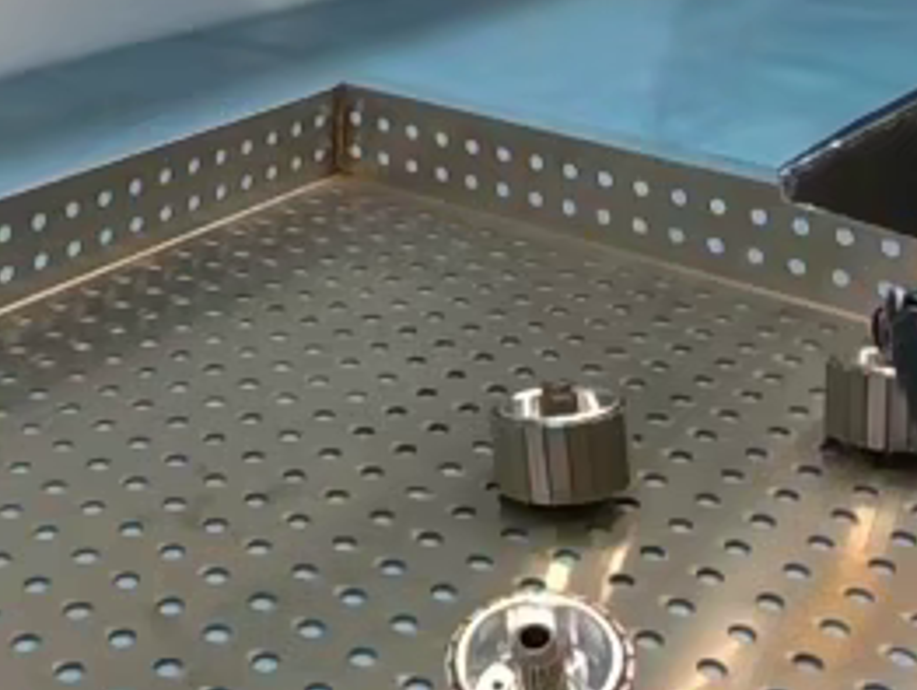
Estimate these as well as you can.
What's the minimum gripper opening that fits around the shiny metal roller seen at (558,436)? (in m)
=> Roughly 0.034 m.
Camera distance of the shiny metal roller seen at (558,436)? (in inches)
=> Roughly 13.6 in.
